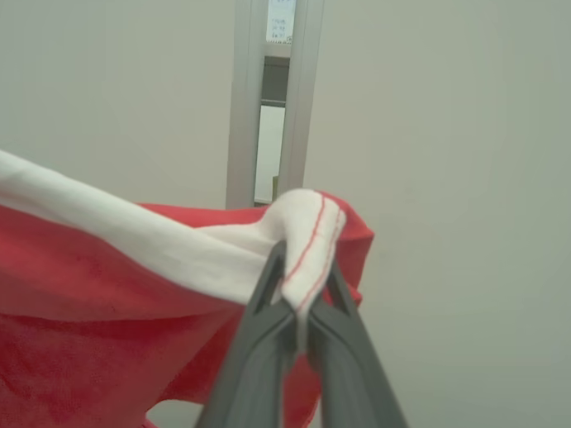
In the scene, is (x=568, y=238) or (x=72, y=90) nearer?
(x=568, y=238)

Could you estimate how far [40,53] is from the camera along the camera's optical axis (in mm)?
558

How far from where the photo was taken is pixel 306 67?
1.674 feet

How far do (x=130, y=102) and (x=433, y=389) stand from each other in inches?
22.49

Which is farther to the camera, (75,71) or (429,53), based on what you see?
(75,71)

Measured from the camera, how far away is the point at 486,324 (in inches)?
20.68

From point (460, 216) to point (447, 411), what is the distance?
0.278 m

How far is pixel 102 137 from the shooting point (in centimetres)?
56.8

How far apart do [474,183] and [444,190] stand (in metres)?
0.037

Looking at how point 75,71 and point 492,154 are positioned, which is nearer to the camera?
point 492,154

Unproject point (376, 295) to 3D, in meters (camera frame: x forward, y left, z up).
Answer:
(0.540, -0.121, -0.108)

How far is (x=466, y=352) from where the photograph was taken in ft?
1.761

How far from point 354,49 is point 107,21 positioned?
32.5 cm

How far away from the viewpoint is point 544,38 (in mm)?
467

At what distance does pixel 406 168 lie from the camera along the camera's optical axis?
50.6 centimetres

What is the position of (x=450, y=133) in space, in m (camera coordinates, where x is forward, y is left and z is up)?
(0.494, -0.201, 0.098)

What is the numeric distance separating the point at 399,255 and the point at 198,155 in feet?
0.974

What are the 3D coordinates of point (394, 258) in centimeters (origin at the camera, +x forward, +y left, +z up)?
(52.7, -14.2, -5.8)

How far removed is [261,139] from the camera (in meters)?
0.537

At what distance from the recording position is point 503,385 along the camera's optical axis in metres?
0.538

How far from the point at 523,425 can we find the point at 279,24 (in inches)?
24.63
